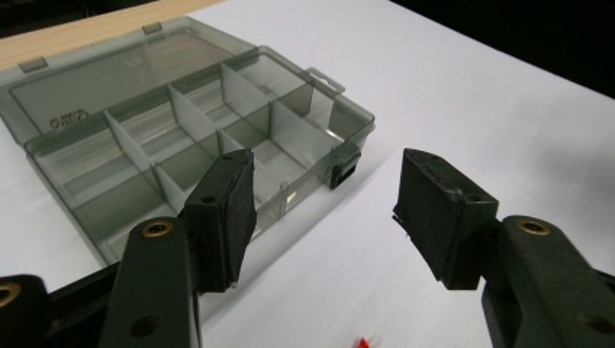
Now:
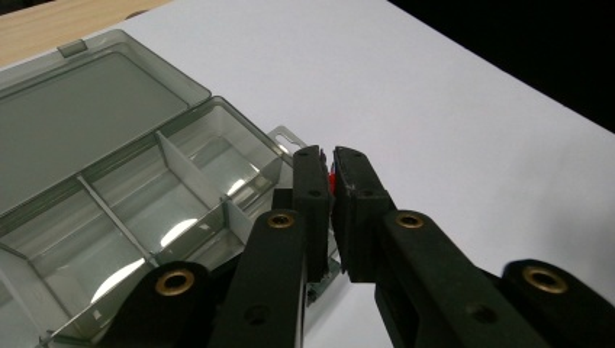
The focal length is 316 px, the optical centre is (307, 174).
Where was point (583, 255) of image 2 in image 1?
[574, 176]
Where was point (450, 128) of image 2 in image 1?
[451, 87]
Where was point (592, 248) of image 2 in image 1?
[582, 172]
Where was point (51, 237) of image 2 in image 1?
[141, 138]
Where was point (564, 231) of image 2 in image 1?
[556, 159]
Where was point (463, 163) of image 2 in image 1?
[463, 110]
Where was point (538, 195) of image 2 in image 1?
[532, 134]
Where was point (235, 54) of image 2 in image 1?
[271, 36]
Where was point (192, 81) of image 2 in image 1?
[242, 42]
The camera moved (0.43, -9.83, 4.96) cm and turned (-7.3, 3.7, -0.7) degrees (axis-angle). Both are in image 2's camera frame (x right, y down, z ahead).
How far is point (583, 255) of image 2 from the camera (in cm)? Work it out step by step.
In image 1: (574, 176)
Lens distortion: small
With the camera's turn undone = (574, 176) rotated by (7.3, -3.7, 0.7) degrees = (543, 139)
Parallax in y = 139 − 255 = -116 px
Pixels from centre = 139 − 174 = -35 px
Depth = (focal length × move down − pixels from centre × move ahead) ÷ parallax = (316 × (-9.83) − (-35) × 4.96) ÷ (-116) = (-3106.28 − (-173.6)) ÷ (-116) = -2932.68 ÷ (-116) = 25.3 cm
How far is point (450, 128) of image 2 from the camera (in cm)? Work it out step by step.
In image 1: (451, 87)
Lens distortion: small
With the camera's turn undone = (451, 87) rotated by (7.3, -3.7, 0.7) degrees = (434, 47)
Parallax in y = 47 − 128 = -81 px
Pixels from centre = 47 − 174 = -127 px
Depth = (focal length × move down − pixels from centre × move ahead) ÷ parallax = (316 × (-9.83) − (-127) × 4.96) ÷ (-81) = (-3106.28 − (-629.92)) ÷ (-81) = -2476.36 ÷ (-81) = 30.6 cm
